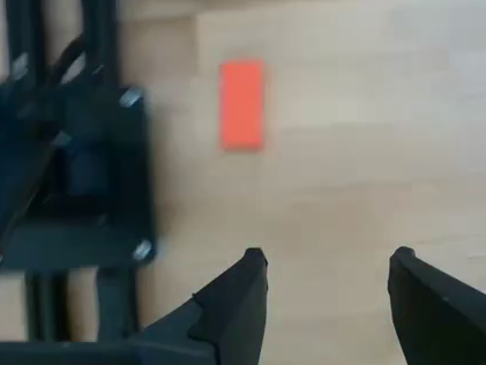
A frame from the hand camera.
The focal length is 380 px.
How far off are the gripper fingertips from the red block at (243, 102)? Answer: 186 mm
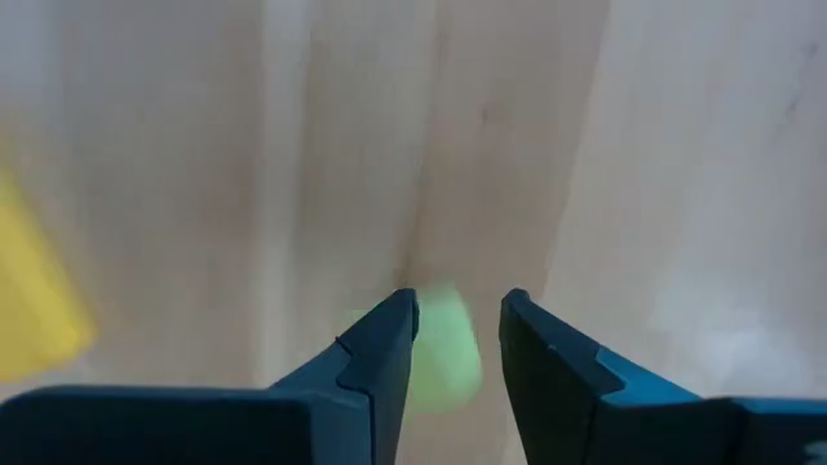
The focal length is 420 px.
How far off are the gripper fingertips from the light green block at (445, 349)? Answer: 41 mm
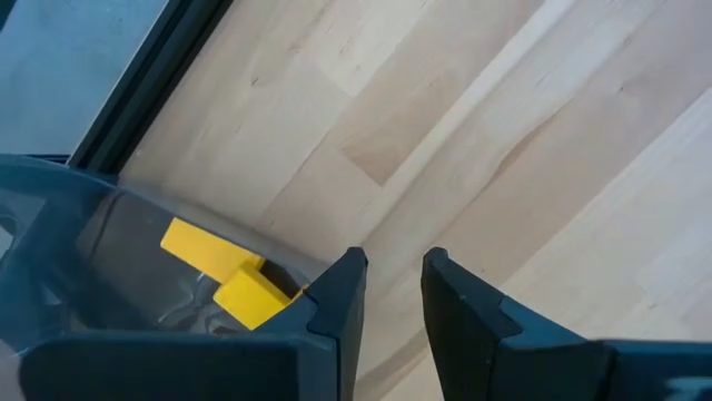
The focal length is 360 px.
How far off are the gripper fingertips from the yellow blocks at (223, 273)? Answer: 146 mm
